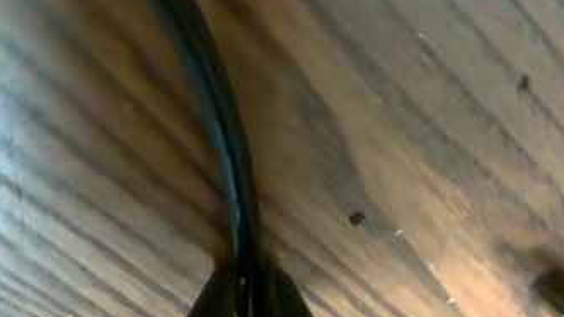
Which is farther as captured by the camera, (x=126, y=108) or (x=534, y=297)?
(x=534, y=297)

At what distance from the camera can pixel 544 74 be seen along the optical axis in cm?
8.6

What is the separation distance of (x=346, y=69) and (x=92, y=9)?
0.116 feet

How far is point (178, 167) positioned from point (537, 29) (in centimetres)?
5.7

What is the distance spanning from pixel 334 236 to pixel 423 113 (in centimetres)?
2.6

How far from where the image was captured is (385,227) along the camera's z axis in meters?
0.10

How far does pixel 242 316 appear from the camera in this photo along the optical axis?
0.09 metres

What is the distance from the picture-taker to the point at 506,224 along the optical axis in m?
0.10

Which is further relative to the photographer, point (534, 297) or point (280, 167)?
point (534, 297)

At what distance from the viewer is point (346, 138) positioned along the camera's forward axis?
0.09 meters

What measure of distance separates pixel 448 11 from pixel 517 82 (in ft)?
0.06

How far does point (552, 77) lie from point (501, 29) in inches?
0.54

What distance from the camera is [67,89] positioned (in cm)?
7.1

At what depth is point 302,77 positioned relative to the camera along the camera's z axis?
0.08 metres

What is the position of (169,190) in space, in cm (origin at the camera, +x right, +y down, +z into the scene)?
(-1.7, 0.5, 8.4)

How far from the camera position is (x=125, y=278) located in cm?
9.3

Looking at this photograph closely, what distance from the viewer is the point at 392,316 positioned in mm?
112

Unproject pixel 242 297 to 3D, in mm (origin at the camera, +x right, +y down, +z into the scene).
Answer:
(-6, 22, 92)

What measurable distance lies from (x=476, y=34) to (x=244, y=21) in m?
0.03

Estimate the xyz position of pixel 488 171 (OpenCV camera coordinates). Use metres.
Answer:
(0.035, 0.002, 0.096)
